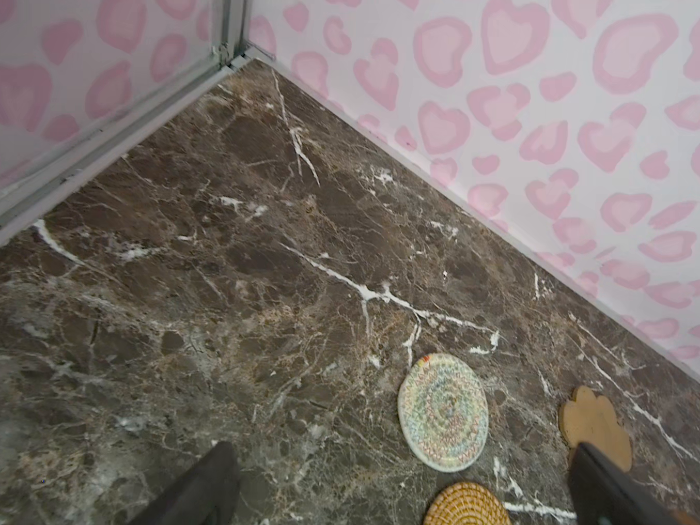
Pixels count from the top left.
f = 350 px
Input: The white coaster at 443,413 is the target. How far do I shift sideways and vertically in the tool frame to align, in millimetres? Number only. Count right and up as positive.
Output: (46, -194)
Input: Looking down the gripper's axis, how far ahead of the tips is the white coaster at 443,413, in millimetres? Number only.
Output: 187
